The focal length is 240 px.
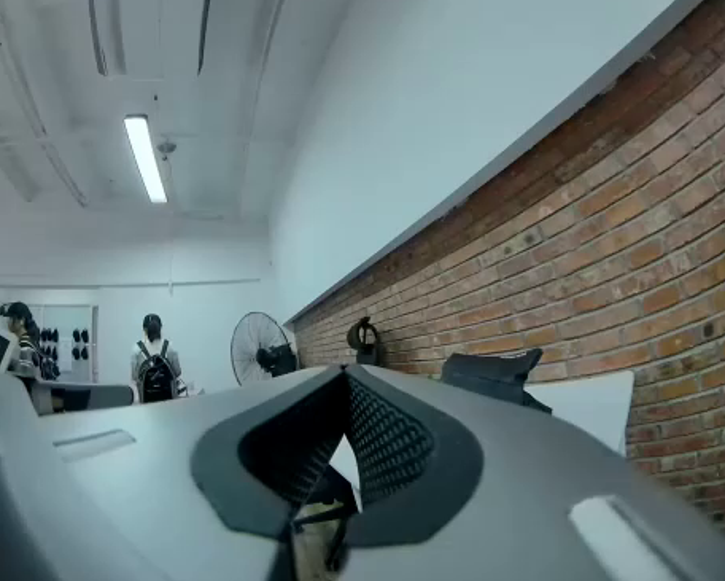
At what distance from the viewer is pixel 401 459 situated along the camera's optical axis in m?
0.08

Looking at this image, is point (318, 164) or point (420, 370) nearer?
point (420, 370)

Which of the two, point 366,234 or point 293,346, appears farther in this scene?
point 293,346

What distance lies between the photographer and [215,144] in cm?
181.5

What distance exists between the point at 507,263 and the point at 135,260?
3.96 m

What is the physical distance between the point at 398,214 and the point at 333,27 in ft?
5.07

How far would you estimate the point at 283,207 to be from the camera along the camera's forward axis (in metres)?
2.47

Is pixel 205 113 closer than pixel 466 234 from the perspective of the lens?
No

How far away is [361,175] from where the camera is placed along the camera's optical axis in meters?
1.13

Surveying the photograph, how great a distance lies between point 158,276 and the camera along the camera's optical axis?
259.3 centimetres

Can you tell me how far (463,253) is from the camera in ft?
2.86

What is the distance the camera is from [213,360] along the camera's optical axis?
272.6 centimetres

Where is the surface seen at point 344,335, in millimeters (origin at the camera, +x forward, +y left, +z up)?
(1840, 138, -342)

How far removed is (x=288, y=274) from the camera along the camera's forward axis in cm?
253.2

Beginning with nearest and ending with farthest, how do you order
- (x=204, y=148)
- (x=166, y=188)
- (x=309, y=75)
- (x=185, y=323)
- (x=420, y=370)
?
(x=420, y=370), (x=309, y=75), (x=204, y=148), (x=166, y=188), (x=185, y=323)

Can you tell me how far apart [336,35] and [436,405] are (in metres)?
2.10

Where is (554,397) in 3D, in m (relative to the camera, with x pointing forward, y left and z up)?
(0.595, -0.558, -0.332)

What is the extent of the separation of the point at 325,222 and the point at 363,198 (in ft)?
1.64

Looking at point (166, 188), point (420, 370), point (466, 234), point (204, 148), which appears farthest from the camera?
point (166, 188)

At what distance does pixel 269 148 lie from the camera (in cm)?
208.1

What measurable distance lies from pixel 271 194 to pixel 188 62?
186.9 centimetres

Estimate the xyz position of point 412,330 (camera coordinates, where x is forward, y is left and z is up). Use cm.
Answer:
(117.5, -24.4, -19.7)

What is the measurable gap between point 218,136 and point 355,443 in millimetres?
2600
